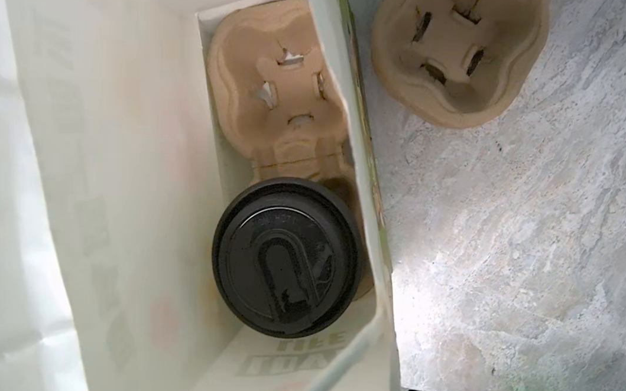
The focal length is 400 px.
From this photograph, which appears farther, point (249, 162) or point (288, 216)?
point (249, 162)

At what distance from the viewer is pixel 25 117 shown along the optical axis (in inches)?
6.07

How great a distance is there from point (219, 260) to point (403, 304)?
18.3 cm

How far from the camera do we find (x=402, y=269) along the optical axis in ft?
1.132

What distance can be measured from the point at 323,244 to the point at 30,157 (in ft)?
0.445

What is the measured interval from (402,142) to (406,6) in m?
0.105

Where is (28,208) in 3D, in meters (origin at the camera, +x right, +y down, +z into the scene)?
(-0.101, 0.005, 0.156)

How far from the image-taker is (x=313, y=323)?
9.13 inches

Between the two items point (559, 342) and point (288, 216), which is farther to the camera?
point (559, 342)

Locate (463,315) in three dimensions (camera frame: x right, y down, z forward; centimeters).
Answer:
(13.6, 10.0, 34.2)

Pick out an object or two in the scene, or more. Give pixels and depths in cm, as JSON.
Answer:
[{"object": "spare brown carrier", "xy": [463, 53], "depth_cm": 29.6}]

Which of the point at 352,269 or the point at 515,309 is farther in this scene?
the point at 515,309

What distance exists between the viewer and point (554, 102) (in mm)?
315

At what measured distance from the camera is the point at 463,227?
33.5cm

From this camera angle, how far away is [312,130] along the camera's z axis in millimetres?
320

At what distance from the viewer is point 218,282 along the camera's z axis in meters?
0.243

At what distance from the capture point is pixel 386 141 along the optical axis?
338 millimetres
